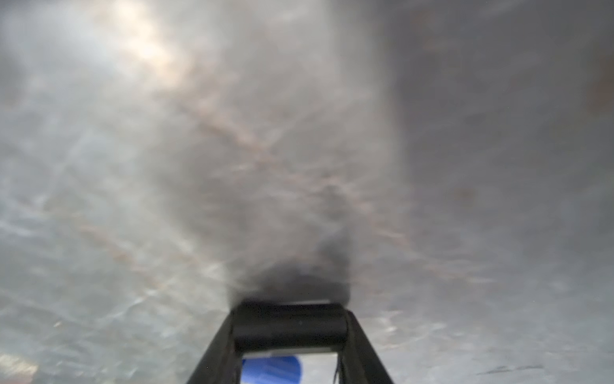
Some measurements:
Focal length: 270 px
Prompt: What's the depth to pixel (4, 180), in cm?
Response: That's 5.0 centimetres.

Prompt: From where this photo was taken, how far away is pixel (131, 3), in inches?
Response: Around 1.3 inches.

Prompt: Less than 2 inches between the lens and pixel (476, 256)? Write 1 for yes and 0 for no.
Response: 0

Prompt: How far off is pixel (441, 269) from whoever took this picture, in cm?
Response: That's 8.6 centimetres.

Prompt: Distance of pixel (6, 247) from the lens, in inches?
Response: Depth: 2.5 inches.

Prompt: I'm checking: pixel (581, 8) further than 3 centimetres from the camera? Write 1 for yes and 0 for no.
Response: 1

